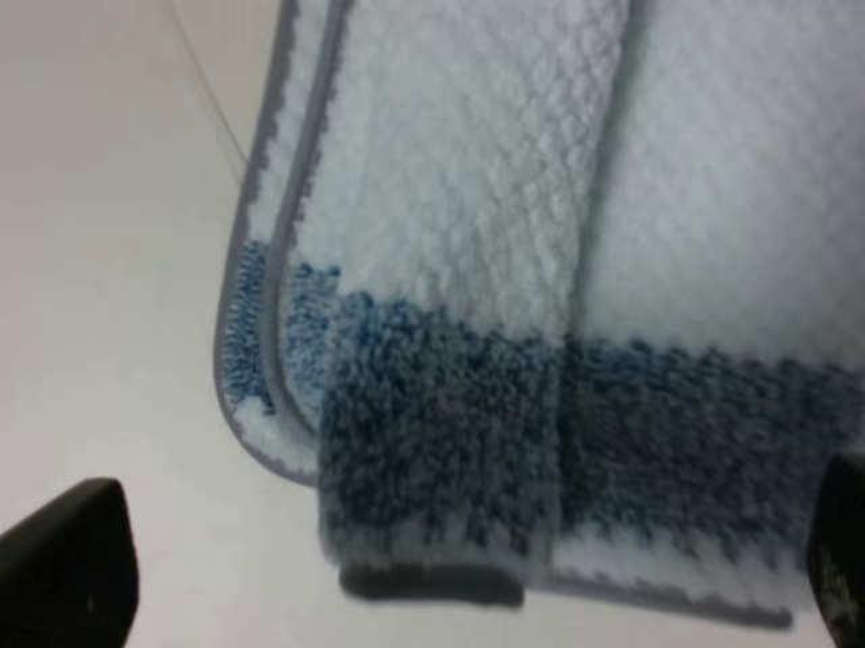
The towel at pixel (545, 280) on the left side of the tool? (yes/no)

no

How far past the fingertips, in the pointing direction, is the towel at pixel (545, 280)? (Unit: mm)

65 mm or so.

